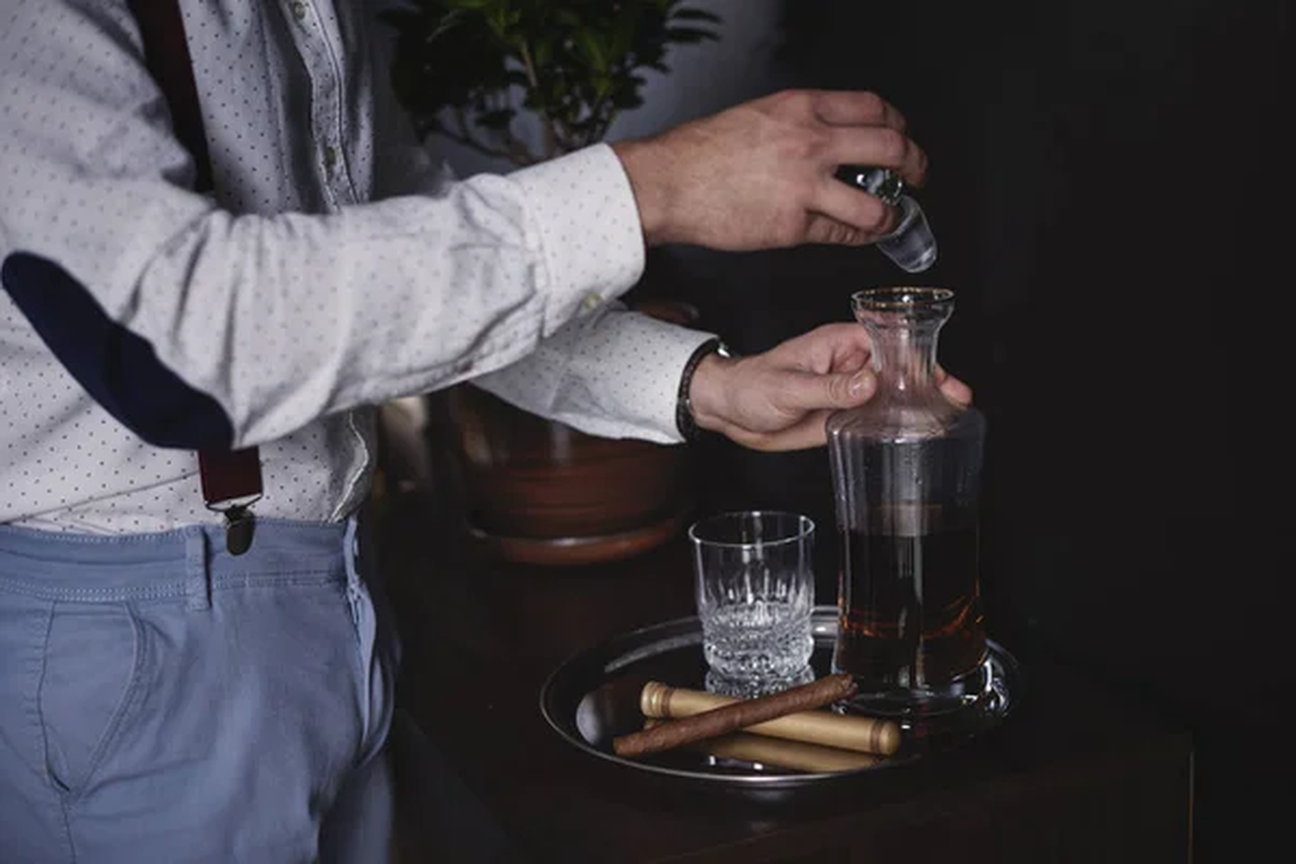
Is it more than 0.75 m from the camera to the terracotta plant pot @ column 564, row 480? Yes or no?
Answer:
yes
Is it more than 3 m from the camera to the shirt cuff @ column 584, row 230? Yes or no?
Answer:
no
Is it more than 2 m from the camera to the empty glass @ column 754, row 599? Yes or no?
Answer:
no
Is it more than 0.64 m from the camera to point column 277, row 11? Yes or no?
Answer:
yes
Is it more than 0.6 m from the camera to the round metal tray @ column 679, row 664? Yes or no?
Answer:
yes
